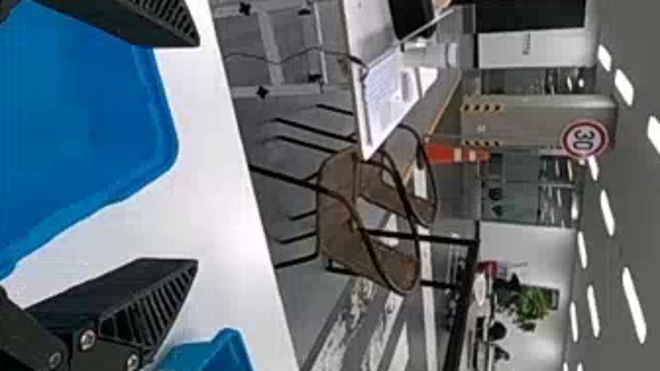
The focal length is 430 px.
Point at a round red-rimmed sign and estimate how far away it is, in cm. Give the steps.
Pixel: (582, 136)
Edges: (585, 120), (585, 158)
Apparent span = 158 - 120 = 38 px
Real span ~ 43.2 cm
Depth = focal length * real span / apparent span = 430 * 43.2 / 38 = 488.8 cm
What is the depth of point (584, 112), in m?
7.478
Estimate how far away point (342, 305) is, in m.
3.049
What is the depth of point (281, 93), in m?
1.391
